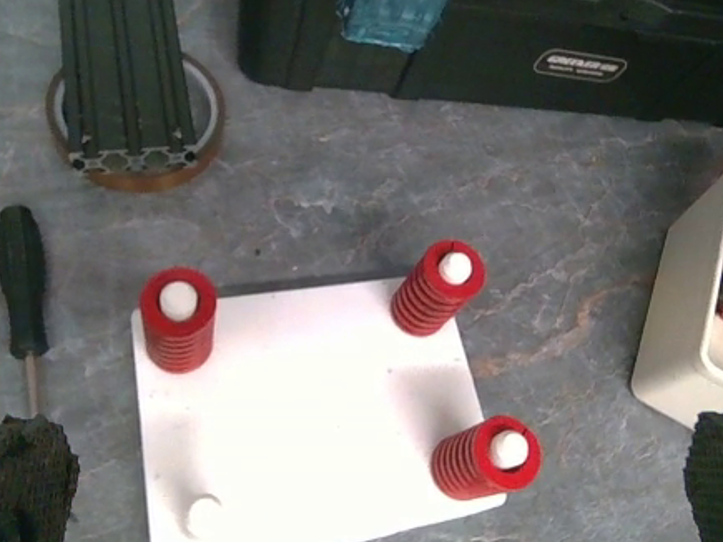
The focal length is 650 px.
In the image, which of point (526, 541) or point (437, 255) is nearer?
point (437, 255)

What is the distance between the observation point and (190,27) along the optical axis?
40.5 cm

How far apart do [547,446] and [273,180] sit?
207 millimetres

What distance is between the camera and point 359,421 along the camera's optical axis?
308 millimetres

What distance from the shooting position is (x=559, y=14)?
0.334m

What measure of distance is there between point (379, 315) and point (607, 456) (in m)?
0.144

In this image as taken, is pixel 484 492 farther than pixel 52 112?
No

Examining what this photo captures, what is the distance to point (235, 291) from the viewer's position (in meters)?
0.338

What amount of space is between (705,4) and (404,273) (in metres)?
0.222

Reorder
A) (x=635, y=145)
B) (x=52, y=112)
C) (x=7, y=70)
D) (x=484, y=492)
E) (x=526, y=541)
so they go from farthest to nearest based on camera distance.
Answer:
(x=635, y=145) → (x=7, y=70) → (x=52, y=112) → (x=526, y=541) → (x=484, y=492)

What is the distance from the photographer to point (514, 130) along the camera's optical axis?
0.430 m

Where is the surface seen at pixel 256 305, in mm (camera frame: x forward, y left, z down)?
(321, 48, 17)

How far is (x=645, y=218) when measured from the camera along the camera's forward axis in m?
0.423

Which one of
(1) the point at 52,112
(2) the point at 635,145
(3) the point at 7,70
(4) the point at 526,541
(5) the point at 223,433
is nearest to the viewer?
(5) the point at 223,433

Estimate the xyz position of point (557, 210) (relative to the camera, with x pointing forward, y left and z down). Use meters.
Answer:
(0.409, -0.127, -0.038)

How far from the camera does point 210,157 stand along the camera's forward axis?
1.194ft

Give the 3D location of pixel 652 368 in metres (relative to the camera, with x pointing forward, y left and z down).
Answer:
(0.348, -0.160, 0.053)

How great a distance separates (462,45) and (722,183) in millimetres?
171

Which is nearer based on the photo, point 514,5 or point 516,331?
point 514,5

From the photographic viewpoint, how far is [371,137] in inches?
15.77

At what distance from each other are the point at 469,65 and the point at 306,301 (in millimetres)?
173

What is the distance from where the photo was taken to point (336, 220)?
37.0cm

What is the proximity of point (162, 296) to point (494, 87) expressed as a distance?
0.256m
